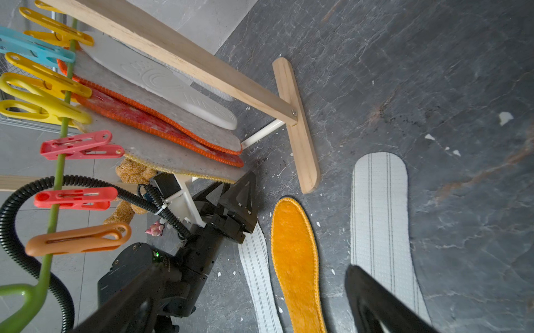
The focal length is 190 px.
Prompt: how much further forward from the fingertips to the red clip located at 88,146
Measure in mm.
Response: 89 mm.

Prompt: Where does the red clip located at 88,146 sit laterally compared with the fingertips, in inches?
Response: Left by 5.8 in.

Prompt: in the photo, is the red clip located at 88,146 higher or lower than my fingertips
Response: Higher.

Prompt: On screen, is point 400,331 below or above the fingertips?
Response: Below.

